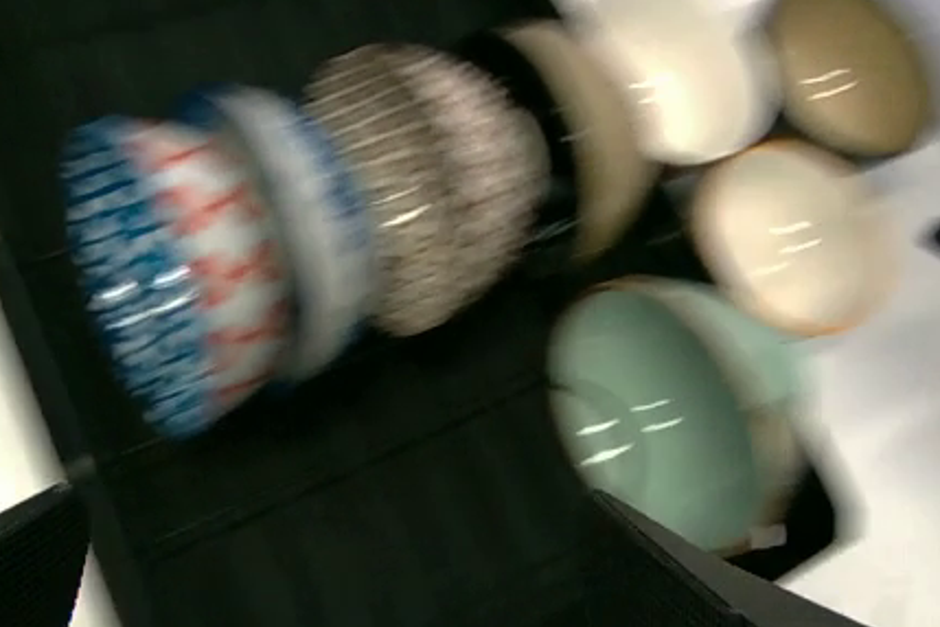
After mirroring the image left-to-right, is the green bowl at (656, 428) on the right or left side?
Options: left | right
left
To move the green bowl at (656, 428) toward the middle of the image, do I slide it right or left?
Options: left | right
left
